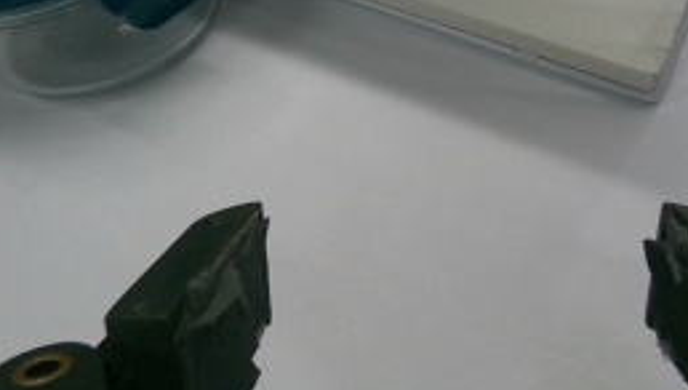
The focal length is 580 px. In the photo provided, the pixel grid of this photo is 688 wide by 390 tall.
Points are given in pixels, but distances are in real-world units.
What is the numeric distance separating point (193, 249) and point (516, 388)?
13.2 cm

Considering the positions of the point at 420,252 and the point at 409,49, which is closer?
the point at 420,252

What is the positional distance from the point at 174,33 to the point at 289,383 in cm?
17.9

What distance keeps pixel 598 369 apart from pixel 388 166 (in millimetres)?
111

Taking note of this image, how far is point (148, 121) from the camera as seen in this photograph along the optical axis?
10.87 inches

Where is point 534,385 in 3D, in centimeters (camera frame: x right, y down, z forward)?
(6.1, 6.1, 17.9)

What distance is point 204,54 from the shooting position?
0.298m

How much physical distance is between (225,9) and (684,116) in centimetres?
23.1

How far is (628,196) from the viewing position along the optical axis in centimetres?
21.2

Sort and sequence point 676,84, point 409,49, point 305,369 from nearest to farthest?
point 305,369 < point 676,84 < point 409,49

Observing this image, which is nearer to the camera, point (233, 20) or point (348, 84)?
point (348, 84)

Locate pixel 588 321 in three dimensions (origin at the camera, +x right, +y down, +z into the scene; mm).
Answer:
(83, 43, 187)

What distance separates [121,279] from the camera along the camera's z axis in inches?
8.98

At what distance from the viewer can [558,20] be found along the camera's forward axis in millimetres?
250

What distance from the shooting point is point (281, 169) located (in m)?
0.247

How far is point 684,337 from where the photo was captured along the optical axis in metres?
0.082

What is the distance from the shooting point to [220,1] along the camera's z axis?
12.57 inches

